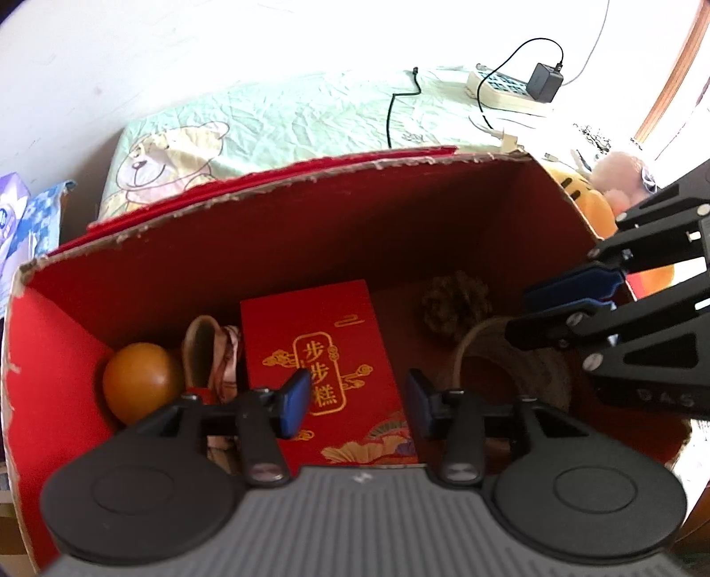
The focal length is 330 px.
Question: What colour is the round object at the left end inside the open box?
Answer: It is orange.

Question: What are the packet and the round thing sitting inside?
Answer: An open cardboard box

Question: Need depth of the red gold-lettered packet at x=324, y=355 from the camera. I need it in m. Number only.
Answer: 0.183

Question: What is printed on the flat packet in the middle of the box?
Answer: It has gold Chinese characters in a gold outlined frame, with cloud-like designs around them.

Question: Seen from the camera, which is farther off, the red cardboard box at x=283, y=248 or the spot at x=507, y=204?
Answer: spot at x=507, y=204

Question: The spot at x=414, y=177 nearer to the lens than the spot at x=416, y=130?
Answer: yes

